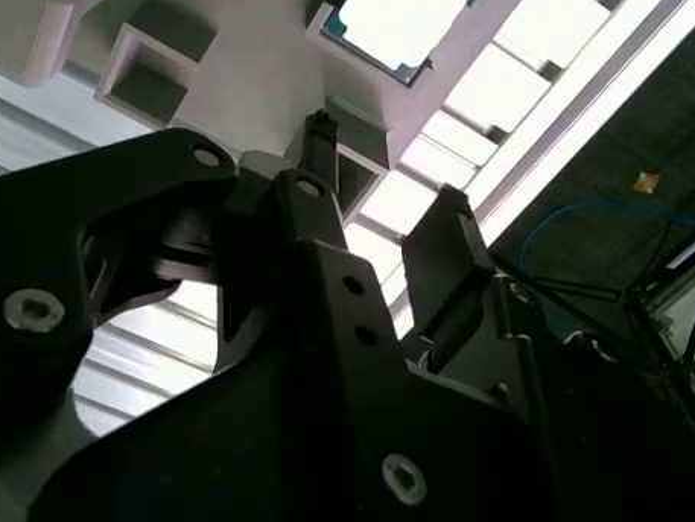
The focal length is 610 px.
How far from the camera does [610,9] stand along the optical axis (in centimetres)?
26.8

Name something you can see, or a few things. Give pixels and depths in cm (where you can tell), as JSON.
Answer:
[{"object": "square pocket", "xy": [152, 73], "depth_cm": 27.4}, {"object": "blue cable", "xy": [606, 206]}, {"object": "cpu", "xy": [402, 3], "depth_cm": 24.6}, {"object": "small pocket", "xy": [356, 157], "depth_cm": 26.3}]

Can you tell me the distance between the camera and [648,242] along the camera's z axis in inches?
53.92

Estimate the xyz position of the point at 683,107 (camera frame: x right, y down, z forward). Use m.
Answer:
(0.655, -0.300, 1.170)

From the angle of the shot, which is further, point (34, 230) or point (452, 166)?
point (452, 166)

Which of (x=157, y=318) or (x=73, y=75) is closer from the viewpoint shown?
(x=73, y=75)

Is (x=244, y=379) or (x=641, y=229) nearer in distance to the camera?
(x=244, y=379)

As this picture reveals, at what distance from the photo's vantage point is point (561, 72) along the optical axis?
286mm

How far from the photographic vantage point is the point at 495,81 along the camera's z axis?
0.945ft

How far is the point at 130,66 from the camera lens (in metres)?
0.258

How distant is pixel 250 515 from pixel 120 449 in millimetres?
15

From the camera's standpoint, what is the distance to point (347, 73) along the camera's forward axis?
0.278 metres

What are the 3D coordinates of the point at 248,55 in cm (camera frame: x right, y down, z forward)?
(-4.6, -9.6, 27.4)

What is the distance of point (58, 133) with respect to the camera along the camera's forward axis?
11.96 inches

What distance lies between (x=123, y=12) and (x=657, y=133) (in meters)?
1.197

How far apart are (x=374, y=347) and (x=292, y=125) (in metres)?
0.230

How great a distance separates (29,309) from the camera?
6.9cm

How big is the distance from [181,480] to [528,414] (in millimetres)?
52
